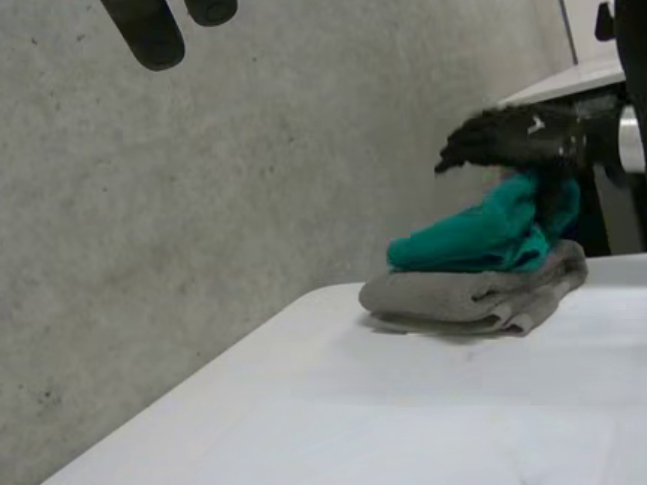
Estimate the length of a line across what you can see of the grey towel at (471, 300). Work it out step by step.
Actual size ≈ 26.2 cm
Edge pixels: (372, 319), (584, 280)
Apparent size = sqrt((584 - 372)^2 + (319 - 280)^2) = 216 px
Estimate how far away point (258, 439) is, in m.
0.547
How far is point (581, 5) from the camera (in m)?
2.458
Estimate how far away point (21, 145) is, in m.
0.630
